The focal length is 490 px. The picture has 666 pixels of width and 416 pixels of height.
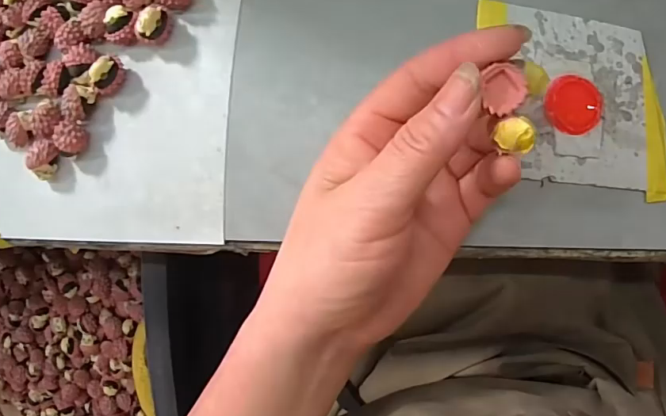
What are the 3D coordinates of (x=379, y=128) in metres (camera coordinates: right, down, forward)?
(0.017, -0.031, 0.187)

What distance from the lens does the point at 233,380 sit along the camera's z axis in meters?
0.22

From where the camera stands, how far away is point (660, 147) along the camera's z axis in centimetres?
21.3

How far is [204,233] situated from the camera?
0.790 feet

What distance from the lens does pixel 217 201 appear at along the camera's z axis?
24.0 cm

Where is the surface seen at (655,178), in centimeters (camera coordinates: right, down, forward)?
(16.5, -1.8, 21.3)

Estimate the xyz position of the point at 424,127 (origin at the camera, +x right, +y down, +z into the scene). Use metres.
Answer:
(0.031, -0.028, 0.169)

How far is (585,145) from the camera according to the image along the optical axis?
8.54 inches

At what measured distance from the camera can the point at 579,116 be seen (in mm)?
213

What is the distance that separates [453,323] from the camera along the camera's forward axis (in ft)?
1.09

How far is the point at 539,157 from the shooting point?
8.72 inches

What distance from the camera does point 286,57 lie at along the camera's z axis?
23.5 centimetres
